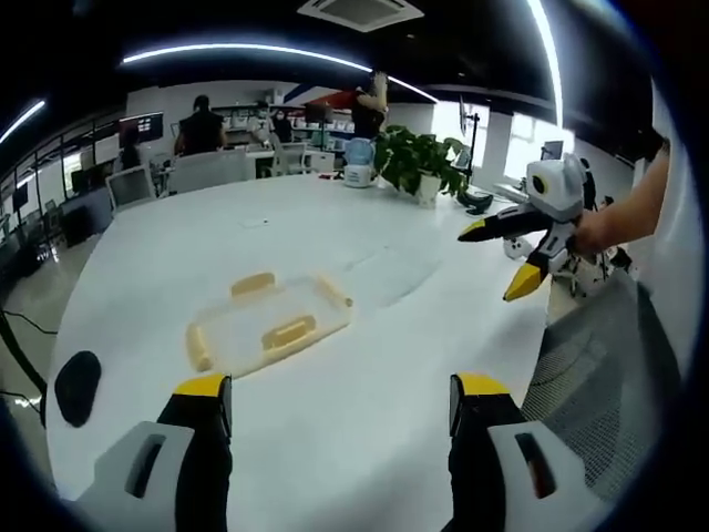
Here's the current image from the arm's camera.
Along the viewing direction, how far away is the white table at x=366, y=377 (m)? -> The depth is 0.21 m.
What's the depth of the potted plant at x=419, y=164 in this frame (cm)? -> Maybe 72 cm.
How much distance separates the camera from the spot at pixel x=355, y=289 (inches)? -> The camera is 13 in from the spot at pixel x=355, y=289.
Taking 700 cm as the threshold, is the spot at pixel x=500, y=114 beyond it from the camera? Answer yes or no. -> no
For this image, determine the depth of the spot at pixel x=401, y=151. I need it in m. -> Maybe 0.72 m.
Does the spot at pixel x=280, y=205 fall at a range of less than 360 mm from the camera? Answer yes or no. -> no
